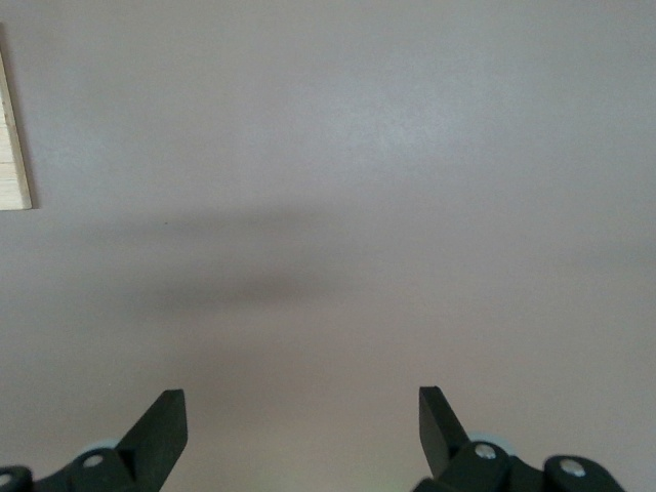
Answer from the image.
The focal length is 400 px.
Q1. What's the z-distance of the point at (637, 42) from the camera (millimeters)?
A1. 509 mm

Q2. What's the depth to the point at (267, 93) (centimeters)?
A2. 52.6 cm

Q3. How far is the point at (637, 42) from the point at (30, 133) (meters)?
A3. 0.813 m

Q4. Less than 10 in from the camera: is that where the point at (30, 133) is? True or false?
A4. false

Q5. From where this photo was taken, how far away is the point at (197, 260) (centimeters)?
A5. 57.4 cm

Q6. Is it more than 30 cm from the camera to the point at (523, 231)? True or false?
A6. true

